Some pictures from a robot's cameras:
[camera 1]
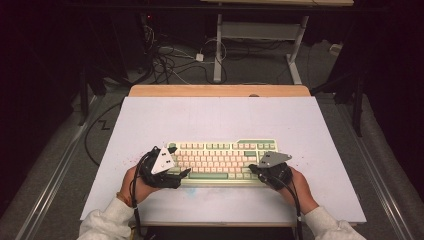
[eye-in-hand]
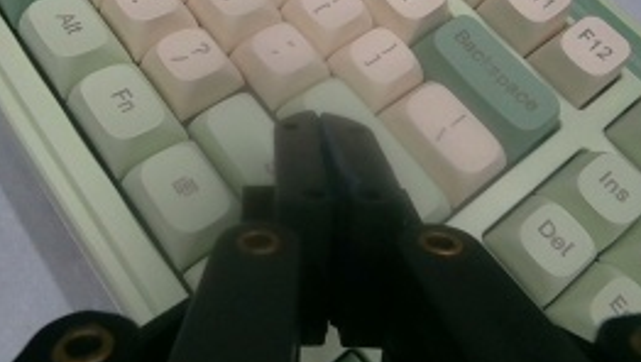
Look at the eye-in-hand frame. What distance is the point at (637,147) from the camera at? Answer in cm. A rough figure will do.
13cm
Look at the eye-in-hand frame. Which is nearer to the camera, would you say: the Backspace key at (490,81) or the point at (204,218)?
the point at (204,218)
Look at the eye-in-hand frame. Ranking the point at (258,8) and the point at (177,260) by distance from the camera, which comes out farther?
the point at (258,8)
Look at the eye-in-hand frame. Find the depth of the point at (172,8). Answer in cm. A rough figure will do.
12cm
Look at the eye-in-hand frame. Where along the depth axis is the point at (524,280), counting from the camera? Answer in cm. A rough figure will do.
12cm
